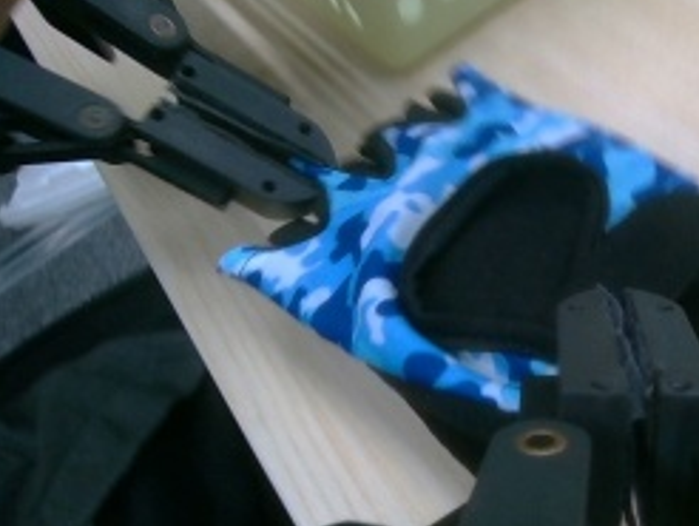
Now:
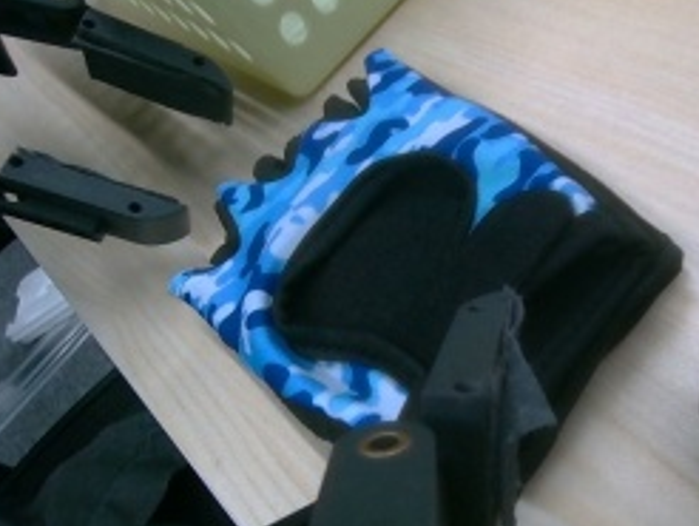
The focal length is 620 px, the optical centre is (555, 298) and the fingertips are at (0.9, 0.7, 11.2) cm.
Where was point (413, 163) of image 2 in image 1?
[533, 160]
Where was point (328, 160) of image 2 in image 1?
[428, 146]
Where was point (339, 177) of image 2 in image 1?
[450, 169]
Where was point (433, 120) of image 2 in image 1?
[542, 126]
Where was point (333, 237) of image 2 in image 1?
[452, 228]
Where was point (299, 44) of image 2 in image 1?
[412, 23]
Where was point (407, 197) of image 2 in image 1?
[526, 194]
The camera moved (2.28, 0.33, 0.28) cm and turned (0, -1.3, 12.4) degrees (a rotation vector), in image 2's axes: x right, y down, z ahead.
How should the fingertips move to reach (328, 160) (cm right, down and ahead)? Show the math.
Same point in image 1: (428, 146)
Lens distortion: small
Corrected for the turn = (428, 146) rotated by (0, 1.3, -12.4) degrees = (413, 176)
Parallax in x = 413 − 328 = 85 px
Pixels from centre = 413 − 555 = -142 px
Depth = (focal length × move right − pixels from centre × move ahead) / parallax = (620 × 2.28 − (-142) × 0.28) / 85 = (1413.6 − (-39.76)) / 85 = 1453.36 / 85 = 17.1 cm
Right of the camera = (x − centre x) × depth / focal length = (328 − 555) × 17.1 / 620 = -6.3 cm
Down from the camera = (y − centre y) × depth / focal length = (160 − 298) × 17.1 / 620 = -3.8 cm
From the fingertips = (right, down, depth) − fingertips = (-6.3, -3.8, 17.1) − (0.9, 0.7, 11.2) = (-7.2, -4.5, 5.9) cm
Between the fingers? no
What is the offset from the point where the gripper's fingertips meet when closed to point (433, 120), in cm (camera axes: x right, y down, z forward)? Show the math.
Same point in image 1: (542, 126)
Lens distortion: small
Corrected for the turn = (542, 126) rotated by (0, 1.3, -12.4) degrees = (519, 131)
Parallax in x = 519 − 433 = 86 px
Pixels from centre = 519 − 555 = -36 px
Depth = (focal length × move right − pixels from centre × move ahead) / parallax = (620 × 2.28 − (-36) × 0.28) / 86 = (1413.6 − (-10.08)) / 86 = 1423.68 / 86 = 16.6 cm
Right of the camera = (x − centre x) × depth / focal length = (433 − 555) × 16.6 / 620 = -3.3 cm
Down from the camera = (y − centre y) × depth / focal length = (120 − 298) × 16.6 / 620 = -4.8 cm
From the fingertips = (right, down, depth) − fingertips = (-3.3, -4.8, 16.6) − (0.9, 0.7, 11.2) = (-4.2, -5.5, 5.4) cm
Between the fingers? no
